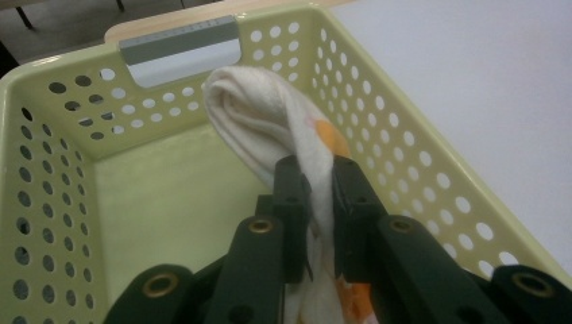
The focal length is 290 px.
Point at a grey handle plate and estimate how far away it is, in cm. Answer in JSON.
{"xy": [181, 53], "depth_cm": 20.5}
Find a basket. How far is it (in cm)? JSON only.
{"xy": [417, 182], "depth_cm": 17.2}
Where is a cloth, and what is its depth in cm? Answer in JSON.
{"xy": [266, 118], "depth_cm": 11.8}
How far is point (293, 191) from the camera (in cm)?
8.5
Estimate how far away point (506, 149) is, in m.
0.254
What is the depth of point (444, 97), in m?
0.284
